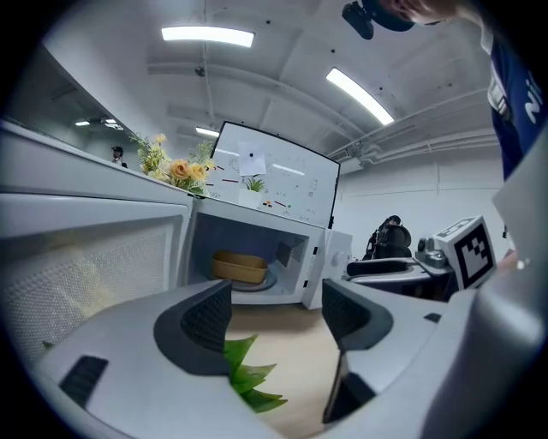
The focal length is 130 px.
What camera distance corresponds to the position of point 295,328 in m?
0.259

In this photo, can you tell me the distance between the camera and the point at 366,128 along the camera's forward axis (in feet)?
7.193

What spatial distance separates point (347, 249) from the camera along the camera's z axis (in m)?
0.351

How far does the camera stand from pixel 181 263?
211 millimetres

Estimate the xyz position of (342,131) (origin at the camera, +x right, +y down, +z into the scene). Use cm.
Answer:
(157.8, -208.0, 252.4)

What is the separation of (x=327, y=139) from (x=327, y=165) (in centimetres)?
271.8

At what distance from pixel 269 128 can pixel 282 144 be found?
9.458ft

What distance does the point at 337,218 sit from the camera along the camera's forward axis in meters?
3.752

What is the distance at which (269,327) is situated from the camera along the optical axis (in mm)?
251

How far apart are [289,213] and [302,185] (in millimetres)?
285

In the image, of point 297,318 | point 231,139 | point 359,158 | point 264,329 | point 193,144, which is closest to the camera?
point 264,329

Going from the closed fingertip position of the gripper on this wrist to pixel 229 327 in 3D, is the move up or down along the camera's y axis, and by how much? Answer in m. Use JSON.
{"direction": "down", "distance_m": 0.180}

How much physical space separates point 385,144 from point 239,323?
373.9cm

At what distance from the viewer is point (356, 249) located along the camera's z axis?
2940 mm

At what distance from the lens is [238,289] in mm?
294

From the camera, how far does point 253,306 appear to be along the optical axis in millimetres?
312

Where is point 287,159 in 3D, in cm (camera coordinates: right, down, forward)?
(10.4, -53.5, 108.3)

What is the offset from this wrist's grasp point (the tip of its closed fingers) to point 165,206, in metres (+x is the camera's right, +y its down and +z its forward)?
(-0.142, -0.069, 0.020)

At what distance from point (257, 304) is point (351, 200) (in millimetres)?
3904

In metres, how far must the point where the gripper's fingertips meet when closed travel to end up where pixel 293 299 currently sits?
0.297

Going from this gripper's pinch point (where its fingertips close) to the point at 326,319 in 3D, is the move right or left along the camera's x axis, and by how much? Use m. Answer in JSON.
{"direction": "right", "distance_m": 0.027}

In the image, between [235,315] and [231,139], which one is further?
[231,139]

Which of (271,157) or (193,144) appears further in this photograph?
(193,144)

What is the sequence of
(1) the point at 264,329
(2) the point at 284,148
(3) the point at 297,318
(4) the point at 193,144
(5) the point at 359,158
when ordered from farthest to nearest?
(4) the point at 193,144
(5) the point at 359,158
(2) the point at 284,148
(3) the point at 297,318
(1) the point at 264,329

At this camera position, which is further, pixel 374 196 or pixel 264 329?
pixel 374 196

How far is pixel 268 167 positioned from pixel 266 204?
314mm

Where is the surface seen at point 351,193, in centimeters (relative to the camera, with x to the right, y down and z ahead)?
(223.2, -76.2, 344.5)
